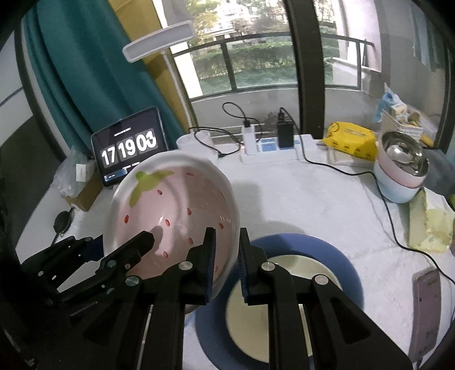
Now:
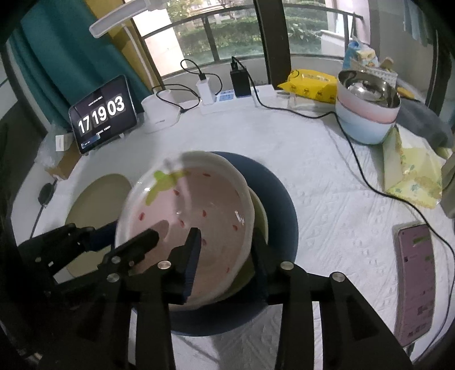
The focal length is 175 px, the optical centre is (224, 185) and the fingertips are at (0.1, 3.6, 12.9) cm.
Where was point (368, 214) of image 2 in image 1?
[396, 268]
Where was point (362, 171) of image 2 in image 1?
[393, 230]
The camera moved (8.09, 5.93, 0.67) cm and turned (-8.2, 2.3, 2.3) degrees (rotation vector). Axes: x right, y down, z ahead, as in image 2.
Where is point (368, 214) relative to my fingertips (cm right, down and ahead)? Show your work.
Same point in image 1: (396, 268)
Lens distortion: too large to triangulate
Depth by eye: about 16.9 cm
Right of the camera: about 18.7 cm
Down from the camera: about 3.7 cm
From the fingertips = (right, down, depth) - fingertips = (18.7, 3.7, 16.9) - (0.1, 3.6, 12.9) = (18.6, 0.1, 4.0) cm
Between the fingers? no
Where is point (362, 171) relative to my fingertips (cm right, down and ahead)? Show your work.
Same point in image 1: (393, 230)
Lens distortion: too large to triangulate
Depth by eye: about 19.0 cm
Right of the camera: about 19.3 cm
Down from the camera: about -2.0 cm
From the fingertips = (right, down, depth) - fingertips = (19.3, -2.0, 19.0) - (0.1, 3.6, 12.9) = (19.2, -5.6, 6.1) cm
Between the fingers? no
